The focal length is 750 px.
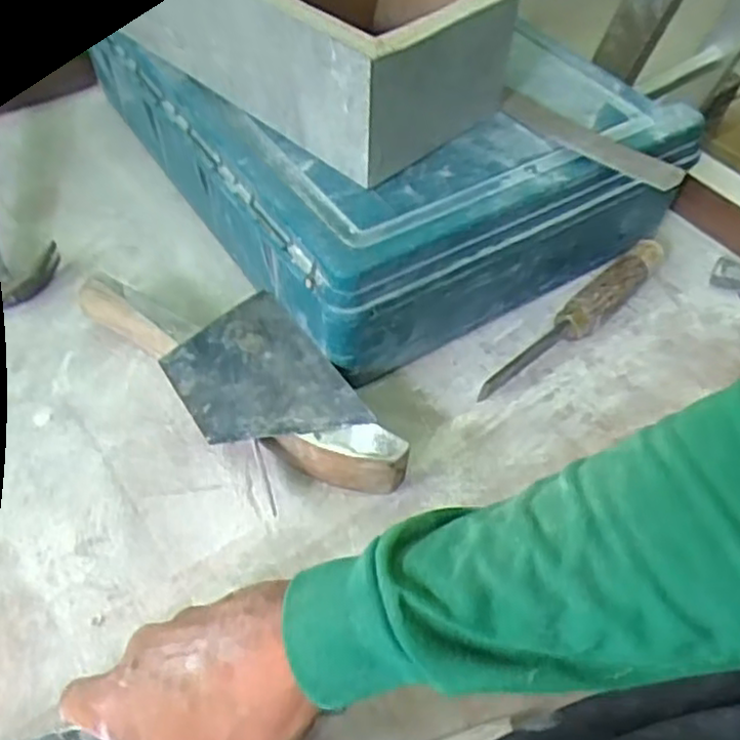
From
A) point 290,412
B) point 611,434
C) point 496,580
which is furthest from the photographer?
point 611,434

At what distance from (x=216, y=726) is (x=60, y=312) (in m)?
0.38

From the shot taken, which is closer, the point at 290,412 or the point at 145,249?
the point at 290,412

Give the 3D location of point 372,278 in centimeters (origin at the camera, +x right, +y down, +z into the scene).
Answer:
(0.2, -5.6, 45.9)

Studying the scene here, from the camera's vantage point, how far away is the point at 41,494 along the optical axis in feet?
1.58

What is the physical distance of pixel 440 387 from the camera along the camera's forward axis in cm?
54.2

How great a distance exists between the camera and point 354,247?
46.2cm

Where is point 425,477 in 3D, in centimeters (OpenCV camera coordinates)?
(3.7, 7.0, 49.3)

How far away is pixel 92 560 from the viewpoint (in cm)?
45.5

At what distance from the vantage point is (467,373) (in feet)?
1.80

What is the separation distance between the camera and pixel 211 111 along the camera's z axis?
1.855 ft

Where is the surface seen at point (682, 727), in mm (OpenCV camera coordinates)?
(130, 149, 314)

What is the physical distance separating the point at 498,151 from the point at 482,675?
0.36 m

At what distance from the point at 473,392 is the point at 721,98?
1196 mm

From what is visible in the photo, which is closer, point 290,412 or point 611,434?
point 290,412

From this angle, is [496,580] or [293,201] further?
[293,201]

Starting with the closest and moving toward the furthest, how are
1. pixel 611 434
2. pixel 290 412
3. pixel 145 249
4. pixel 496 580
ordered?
1. pixel 496 580
2. pixel 290 412
3. pixel 611 434
4. pixel 145 249

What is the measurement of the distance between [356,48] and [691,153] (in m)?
0.29

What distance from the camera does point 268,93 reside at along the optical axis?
509mm

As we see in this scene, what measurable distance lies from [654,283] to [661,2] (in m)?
0.49

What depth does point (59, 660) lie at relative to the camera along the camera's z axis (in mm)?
415

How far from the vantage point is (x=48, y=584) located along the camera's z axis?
1.456 ft

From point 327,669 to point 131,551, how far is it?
0.669 ft
